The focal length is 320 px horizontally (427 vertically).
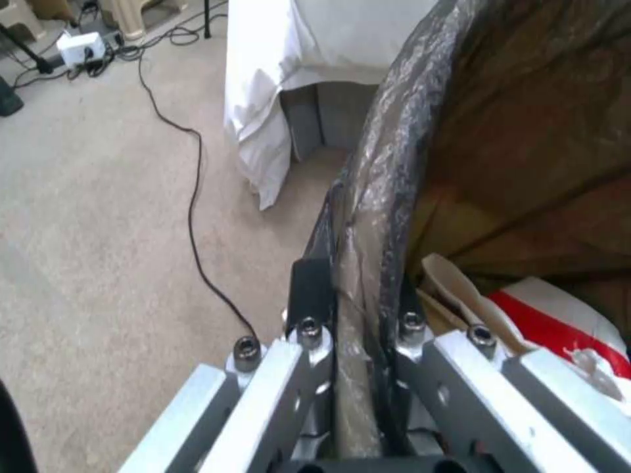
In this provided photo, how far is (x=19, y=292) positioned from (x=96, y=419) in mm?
388

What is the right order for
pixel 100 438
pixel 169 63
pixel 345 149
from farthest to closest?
1. pixel 169 63
2. pixel 345 149
3. pixel 100 438

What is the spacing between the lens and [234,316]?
0.649m

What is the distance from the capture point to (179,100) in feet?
3.769

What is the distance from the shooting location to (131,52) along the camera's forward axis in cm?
143.9

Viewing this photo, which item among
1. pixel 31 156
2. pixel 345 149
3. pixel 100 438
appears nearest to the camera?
pixel 100 438

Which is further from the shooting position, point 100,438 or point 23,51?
point 23,51

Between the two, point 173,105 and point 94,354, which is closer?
point 94,354

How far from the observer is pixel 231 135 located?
658mm

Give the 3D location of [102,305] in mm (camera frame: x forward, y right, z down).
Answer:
(702, -465, 110)

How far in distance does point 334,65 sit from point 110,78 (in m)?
1.151

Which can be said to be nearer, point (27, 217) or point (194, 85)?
point (27, 217)

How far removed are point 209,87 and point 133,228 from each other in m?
0.537

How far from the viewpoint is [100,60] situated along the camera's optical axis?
1381mm

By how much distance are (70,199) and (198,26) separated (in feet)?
2.973

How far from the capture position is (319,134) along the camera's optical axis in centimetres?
85.6

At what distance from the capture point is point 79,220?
2.834 feet

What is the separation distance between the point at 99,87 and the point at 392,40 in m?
1.267

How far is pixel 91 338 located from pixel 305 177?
0.549 meters

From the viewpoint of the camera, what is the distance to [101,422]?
565 mm

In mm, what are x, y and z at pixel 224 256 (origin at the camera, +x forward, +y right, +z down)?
(736, -206, 30)

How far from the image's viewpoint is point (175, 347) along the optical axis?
2.060 ft

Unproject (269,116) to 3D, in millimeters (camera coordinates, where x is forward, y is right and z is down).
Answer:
(692, -96, -198)
